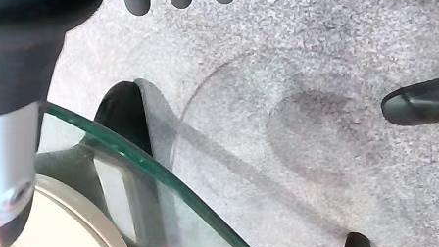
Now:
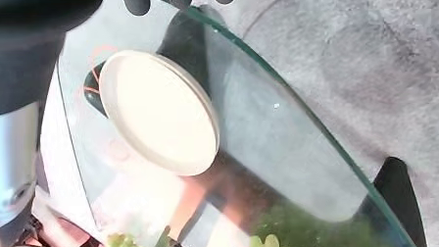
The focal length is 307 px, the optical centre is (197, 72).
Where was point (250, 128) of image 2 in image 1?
out of view
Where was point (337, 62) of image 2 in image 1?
[282, 133]
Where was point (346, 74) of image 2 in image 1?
[293, 145]
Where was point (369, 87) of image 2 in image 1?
[318, 159]
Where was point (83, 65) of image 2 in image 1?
out of view
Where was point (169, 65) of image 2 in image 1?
[57, 192]
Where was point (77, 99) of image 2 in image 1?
out of view
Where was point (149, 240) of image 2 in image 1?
out of view
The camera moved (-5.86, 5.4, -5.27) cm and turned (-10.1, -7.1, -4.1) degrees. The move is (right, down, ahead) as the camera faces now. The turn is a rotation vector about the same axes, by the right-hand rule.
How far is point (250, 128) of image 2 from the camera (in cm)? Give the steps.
Same point in image 1: out of view, so can't triangulate
Depth by eye: about 36.4 cm
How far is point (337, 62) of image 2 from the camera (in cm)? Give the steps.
Same point in image 1: (282, 133)
Lens distortion: small
Corrected for the turn = (282, 133) rotated by (10.1, 7.1, 4.1) degrees = (320, 87)
Shift in y = 87 - 62 = 25 px
Pixels from centre = 87 - 72 = 15 px
Depth = (focal length * move down - pixels from centre * move ahead) / shift = (307 * 5.4 - 15 * (-5.27)) / 25 = (1657.8 - (-79.05)) / 25 = 1736.85 / 25 = 69.5 cm
